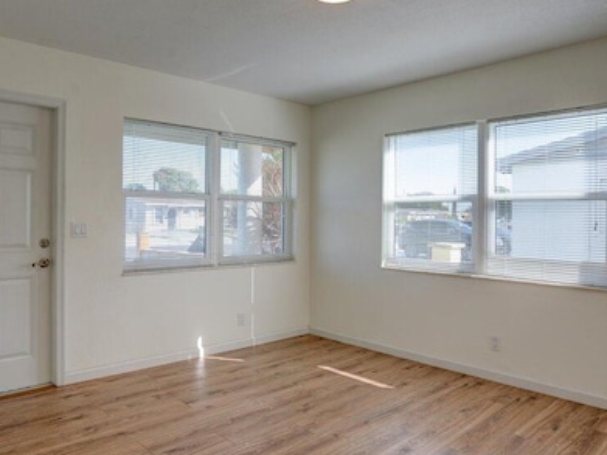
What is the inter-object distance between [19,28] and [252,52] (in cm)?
160

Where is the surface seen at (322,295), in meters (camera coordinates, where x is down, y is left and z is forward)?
(0.76, -0.21, 5.42)

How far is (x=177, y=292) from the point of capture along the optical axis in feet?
14.5

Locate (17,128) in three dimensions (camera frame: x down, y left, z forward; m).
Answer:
(-0.75, 2.14, 3.64)

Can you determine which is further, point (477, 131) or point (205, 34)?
point (477, 131)

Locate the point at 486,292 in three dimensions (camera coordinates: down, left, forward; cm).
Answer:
(54, -151, 399)

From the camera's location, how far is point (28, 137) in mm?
3693

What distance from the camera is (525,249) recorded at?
379 cm

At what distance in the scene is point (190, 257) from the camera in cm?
460

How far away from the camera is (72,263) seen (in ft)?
12.5

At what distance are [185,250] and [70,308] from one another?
1.13m

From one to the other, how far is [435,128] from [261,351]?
2.69 meters

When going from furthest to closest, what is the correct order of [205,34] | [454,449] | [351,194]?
[351,194]
[205,34]
[454,449]

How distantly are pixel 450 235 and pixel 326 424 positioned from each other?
2040 mm

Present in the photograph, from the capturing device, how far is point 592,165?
3.43 meters

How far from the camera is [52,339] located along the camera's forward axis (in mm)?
3817

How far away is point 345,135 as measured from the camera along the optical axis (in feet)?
16.9

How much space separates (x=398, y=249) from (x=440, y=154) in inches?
39.4

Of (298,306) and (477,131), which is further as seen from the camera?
(298,306)

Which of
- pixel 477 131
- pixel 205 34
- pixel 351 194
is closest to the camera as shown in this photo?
pixel 205 34

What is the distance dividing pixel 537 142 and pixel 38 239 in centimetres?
393

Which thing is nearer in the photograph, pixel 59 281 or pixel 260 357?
pixel 59 281

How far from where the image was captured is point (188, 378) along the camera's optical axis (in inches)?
157
